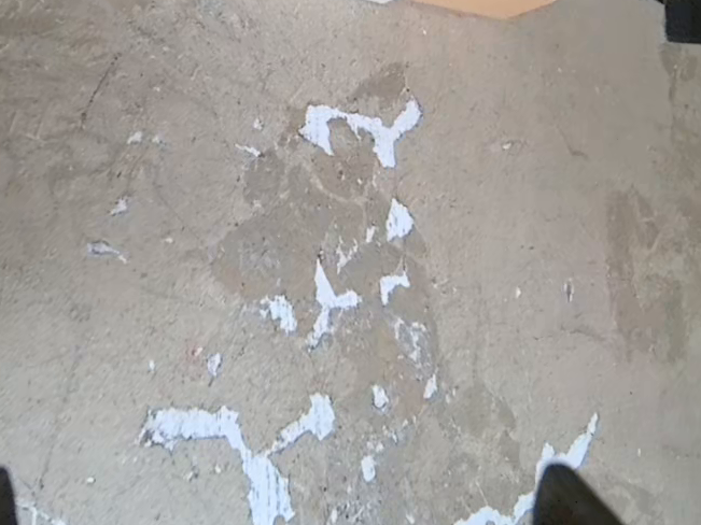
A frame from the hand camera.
(1) Give me the difference in range between the point at (588,46) and the point at (433,179), the first being farther.
Solution: The point at (588,46) sits 8.4 centimetres further back.
(2) depth from camera for the point at (562,138)
Solution: The depth is 36.0 centimetres.
(3) Please report the distance between the lens and the point at (535,336).
Solution: 33.5 centimetres.
